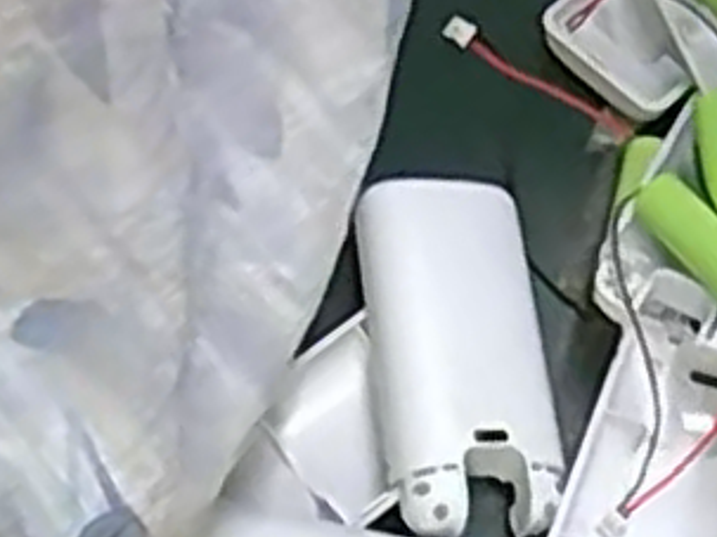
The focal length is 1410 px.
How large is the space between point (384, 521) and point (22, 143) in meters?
0.145

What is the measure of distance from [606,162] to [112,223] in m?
0.194

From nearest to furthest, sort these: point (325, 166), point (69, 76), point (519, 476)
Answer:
point (69, 76) → point (325, 166) → point (519, 476)

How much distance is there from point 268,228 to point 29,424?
0.205 ft

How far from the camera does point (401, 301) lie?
1.185 feet

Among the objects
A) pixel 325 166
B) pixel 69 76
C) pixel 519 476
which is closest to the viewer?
pixel 69 76

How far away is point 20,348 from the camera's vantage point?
24.8 cm

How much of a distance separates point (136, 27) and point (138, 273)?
0.042 meters

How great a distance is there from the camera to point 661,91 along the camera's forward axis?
405mm

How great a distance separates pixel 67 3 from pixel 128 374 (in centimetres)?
6.7

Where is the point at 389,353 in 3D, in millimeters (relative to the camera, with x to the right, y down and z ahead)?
(8, 22, 357)

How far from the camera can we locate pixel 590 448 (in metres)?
0.355

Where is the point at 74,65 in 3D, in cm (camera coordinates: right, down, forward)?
(-4.6, -3.3, 23.1)

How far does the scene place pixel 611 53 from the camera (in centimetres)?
41.3

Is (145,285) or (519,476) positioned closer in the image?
(145,285)

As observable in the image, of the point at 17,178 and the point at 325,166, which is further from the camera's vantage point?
the point at 325,166

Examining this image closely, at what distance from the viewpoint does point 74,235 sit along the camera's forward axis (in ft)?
0.801

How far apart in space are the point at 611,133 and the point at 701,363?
2.93 inches

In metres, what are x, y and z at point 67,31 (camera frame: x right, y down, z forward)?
(-0.046, -0.038, 0.227)

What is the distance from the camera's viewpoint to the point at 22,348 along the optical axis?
0.248 metres

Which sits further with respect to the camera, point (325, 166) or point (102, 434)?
point (325, 166)

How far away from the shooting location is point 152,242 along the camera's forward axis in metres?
0.246

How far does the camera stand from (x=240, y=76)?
0.902 ft
